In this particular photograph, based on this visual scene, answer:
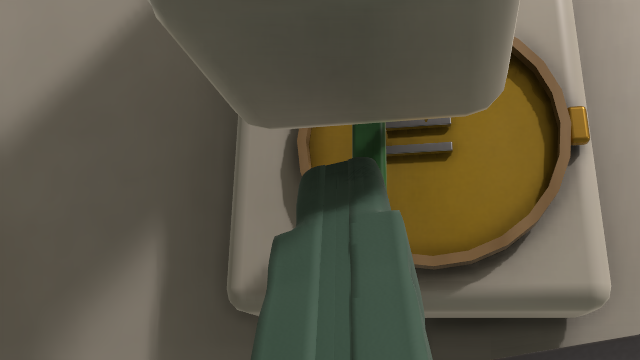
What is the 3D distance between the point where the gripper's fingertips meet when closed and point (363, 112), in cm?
2.6

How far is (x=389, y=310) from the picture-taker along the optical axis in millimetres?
93

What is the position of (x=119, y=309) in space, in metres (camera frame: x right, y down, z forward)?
(-0.108, 0.070, 0.315)

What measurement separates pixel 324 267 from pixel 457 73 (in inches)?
2.44

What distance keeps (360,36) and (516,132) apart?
13.9 cm

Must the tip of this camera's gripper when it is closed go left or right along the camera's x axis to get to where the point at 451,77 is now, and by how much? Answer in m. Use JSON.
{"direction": "right", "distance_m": 0.025}

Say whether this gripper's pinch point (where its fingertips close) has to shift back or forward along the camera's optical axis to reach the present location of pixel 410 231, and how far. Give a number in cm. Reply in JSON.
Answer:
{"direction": "forward", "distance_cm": 8.8}

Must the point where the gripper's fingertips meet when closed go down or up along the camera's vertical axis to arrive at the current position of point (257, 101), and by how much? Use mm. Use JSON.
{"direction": "up", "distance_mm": 25}

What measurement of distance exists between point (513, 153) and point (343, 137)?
0.238ft

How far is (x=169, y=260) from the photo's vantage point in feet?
1.042

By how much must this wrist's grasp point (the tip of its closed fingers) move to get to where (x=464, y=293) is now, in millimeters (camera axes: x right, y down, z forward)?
(51, 41, 79)

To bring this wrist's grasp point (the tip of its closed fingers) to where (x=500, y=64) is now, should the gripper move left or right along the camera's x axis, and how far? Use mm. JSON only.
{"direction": "right", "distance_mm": 38}

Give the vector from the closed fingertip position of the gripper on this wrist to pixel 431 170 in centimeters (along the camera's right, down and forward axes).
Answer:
(4.0, -0.8, 9.4)

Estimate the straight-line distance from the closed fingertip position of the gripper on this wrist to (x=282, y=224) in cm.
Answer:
10.8

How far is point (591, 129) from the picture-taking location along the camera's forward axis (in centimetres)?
29.0

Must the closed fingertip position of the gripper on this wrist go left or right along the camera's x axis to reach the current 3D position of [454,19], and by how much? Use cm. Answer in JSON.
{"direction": "right", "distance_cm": 2.1}

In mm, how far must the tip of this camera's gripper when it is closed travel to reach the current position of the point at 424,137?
109

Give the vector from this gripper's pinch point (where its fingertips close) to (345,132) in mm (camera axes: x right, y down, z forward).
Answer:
(5, -25, 108)

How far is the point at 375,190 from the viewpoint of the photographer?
0.130m

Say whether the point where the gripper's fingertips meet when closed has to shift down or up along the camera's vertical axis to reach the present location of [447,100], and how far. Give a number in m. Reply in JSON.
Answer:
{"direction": "up", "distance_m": 0.025}
